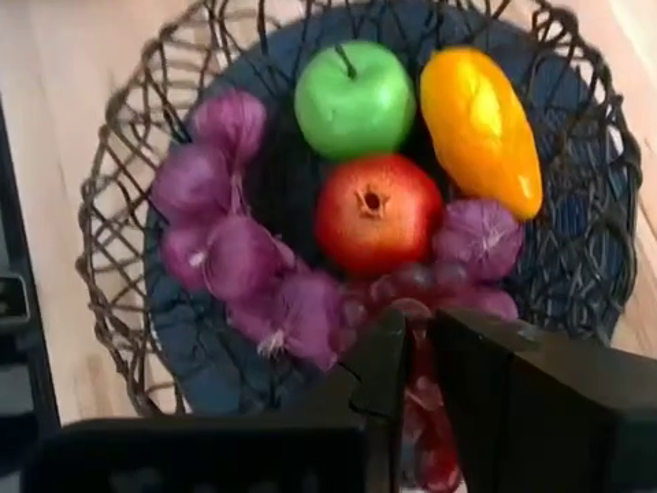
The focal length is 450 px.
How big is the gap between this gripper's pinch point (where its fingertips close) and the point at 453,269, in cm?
12.5

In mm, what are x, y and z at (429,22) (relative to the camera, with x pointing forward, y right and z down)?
(286, 67, -148)

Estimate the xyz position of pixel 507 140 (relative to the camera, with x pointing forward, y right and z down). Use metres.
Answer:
(0.241, 0.101, -0.060)

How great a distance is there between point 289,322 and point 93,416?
24.3cm

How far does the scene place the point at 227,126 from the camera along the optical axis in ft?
0.963

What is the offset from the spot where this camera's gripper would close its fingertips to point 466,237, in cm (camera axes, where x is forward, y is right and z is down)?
(12.7, 5.2, -2.3)

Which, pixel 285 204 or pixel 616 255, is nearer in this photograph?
pixel 616 255

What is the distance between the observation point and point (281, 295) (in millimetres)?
258

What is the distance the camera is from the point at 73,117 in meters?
0.437

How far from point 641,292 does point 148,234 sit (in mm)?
381

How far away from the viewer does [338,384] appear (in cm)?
6.7

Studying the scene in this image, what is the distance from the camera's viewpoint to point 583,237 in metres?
0.221

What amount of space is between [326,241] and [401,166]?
0.205 feet

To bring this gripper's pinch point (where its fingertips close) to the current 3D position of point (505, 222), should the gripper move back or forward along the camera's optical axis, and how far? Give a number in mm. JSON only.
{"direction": "forward", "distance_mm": 128}

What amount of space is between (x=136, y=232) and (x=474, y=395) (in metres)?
0.381

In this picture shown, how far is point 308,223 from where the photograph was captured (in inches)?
13.61

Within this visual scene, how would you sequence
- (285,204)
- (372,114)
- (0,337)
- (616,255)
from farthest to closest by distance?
1. (0,337)
2. (285,204)
3. (372,114)
4. (616,255)

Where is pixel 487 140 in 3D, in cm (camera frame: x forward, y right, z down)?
(24.1, 9.0, -6.0)

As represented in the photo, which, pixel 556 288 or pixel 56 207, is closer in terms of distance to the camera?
pixel 556 288

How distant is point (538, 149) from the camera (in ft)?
0.843

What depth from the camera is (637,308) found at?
275 mm

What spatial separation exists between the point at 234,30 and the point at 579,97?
0.968 ft

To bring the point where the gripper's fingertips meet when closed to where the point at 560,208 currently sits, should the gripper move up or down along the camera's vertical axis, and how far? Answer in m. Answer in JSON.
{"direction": "up", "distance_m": 0.040}

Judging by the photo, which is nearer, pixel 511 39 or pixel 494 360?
pixel 494 360

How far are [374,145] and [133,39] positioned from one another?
28.7 centimetres

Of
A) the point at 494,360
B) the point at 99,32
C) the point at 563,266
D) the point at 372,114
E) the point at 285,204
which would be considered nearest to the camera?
the point at 494,360

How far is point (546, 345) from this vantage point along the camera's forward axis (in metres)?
0.063
